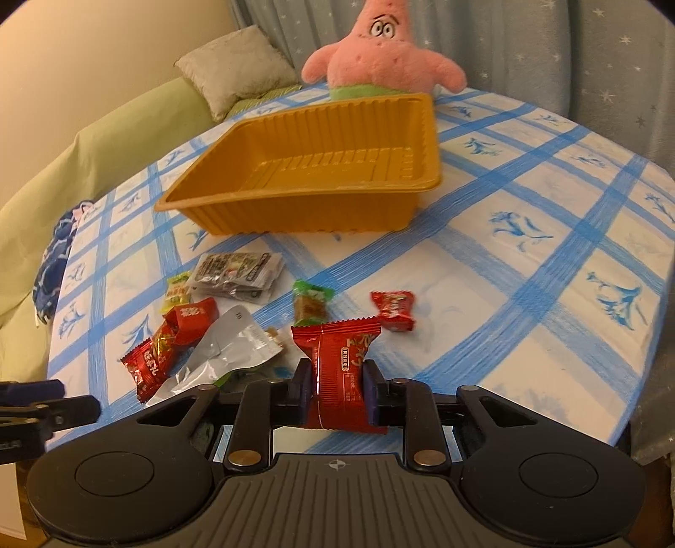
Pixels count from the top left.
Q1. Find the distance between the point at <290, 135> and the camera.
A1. About 38.8 cm from the camera.

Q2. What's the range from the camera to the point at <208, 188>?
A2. Roughly 33.9 cm from the viewpoint.

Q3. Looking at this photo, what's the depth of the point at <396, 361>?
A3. Depth: 19.4 cm.

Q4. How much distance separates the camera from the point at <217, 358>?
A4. It's roughly 19.1 cm from the lens.

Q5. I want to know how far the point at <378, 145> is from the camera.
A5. Roughly 36.9 cm.

